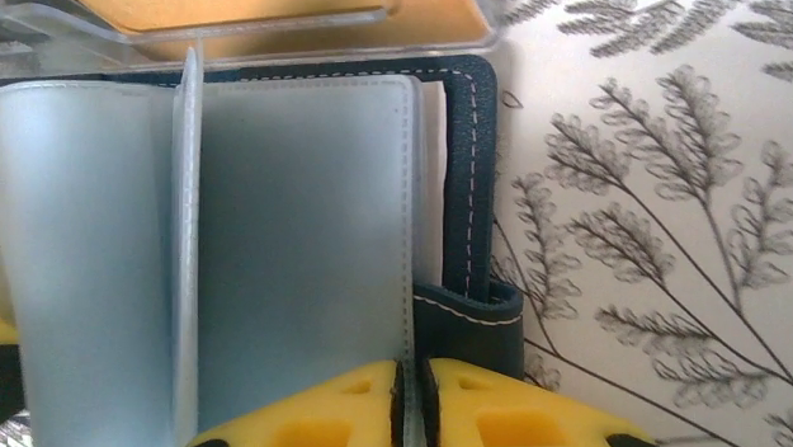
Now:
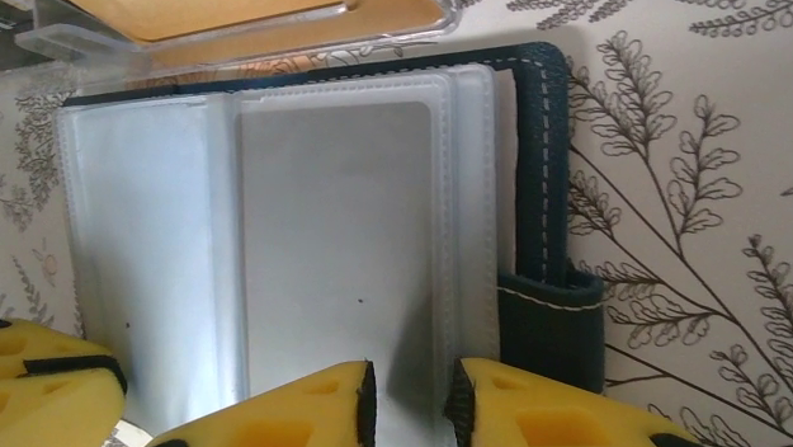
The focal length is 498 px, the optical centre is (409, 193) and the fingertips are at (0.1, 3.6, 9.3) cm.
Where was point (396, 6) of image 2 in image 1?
[439, 18]
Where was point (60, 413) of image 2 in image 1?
out of view
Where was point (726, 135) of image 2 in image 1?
out of view
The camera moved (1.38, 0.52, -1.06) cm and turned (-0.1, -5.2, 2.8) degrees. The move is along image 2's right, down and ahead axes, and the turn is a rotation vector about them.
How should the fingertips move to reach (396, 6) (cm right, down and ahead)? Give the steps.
Same point in image 1: (439, 18)
Lens distortion: small
Corrected for the turn = (439, 18) rotated by (0.1, 5.2, -2.8) degrees = (476, 13)
Parallax in x = 476 - 396 = 80 px
Pixels from centre = 476 - 409 = 67 px
Depth = (focal length * move right - pixels from centre * move ahead) / parallax = (498 * 1.38 - 67 * (-1.06)) / 80 = (687.24 - (-71.02)) / 80 = 758.26 / 80 = 9.5 cm
Right of the camera = (x - centre x) * depth / focal length = (396 - 409) * 9.5 / 498 = -0.2 cm
Down from the camera = (y - centre y) * depth / focal length = (6 - 193) * 9.5 / 498 = -3.6 cm
From the fingertips = (right, down, depth) - fingertips = (-0.2, -3.6, 9.5) - (0.1, 3.6, 9.3) = (-0.3, -7.2, 0.2) cm
Between the fingers? no
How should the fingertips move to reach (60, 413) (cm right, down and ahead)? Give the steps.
Same point in image 1: out of view, so can't triangulate
Depth by eye: about 12.3 cm
Right of the camera: about -8.8 cm
Down from the camera: about 5.5 cm
From the fingertips = (right, down, depth) - fingertips = (-8.8, 5.5, 12.3) - (0.1, 3.6, 9.3) = (-8.9, 1.9, 3.0) cm
Between the fingers? no
